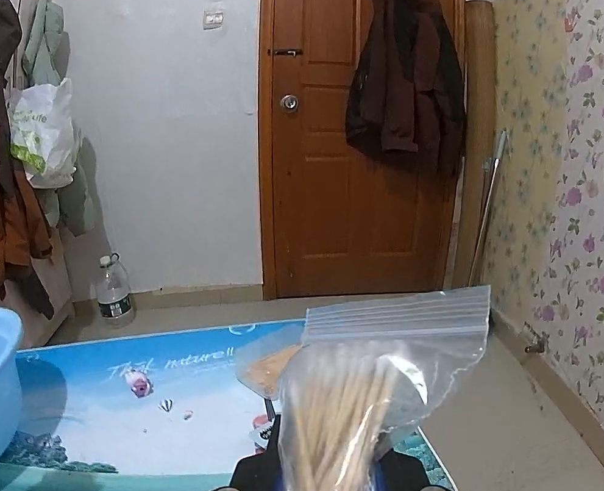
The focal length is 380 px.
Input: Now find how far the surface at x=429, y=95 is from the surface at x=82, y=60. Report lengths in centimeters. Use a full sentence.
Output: As the crow flies, the surface at x=82, y=60 to the surface at x=429, y=95 is 151.6 cm.
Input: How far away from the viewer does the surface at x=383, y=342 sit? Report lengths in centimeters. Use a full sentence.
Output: The surface at x=383, y=342 appears at a camera distance of 10.9 cm.
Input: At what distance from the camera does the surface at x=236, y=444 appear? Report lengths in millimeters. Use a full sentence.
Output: The camera sees the surface at x=236, y=444 at a depth of 282 mm.
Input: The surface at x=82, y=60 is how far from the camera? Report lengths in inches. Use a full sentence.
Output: The surface at x=82, y=60 appears at a camera distance of 53.0 in.
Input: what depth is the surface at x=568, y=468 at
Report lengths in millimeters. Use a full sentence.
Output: The camera is separated from the surface at x=568, y=468 by 739 mm.
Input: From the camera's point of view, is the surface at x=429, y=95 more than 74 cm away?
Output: Yep
